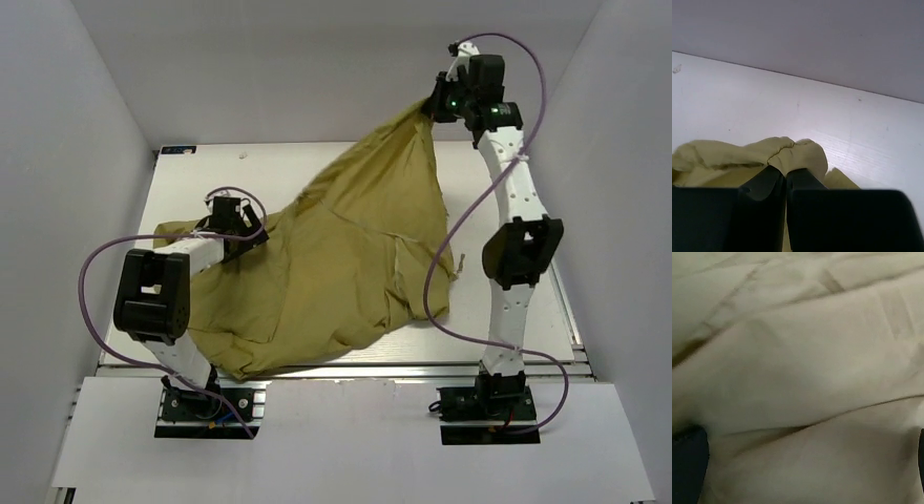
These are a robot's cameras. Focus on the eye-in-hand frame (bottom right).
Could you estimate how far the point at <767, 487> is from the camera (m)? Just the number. 0.145
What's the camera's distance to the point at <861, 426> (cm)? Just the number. 14.9
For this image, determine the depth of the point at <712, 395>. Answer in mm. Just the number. 135
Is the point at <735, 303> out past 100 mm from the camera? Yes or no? Yes.
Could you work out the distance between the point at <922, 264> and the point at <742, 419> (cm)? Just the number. 9.1
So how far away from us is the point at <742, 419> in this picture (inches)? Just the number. 5.5
